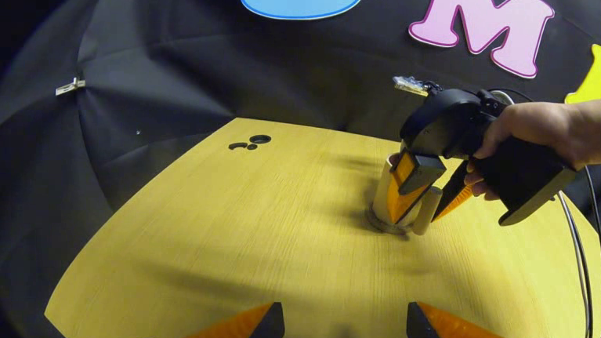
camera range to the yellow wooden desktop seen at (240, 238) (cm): 33
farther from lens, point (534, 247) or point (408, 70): point (408, 70)
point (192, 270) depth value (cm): 28
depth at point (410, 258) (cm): 30
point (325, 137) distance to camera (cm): 63
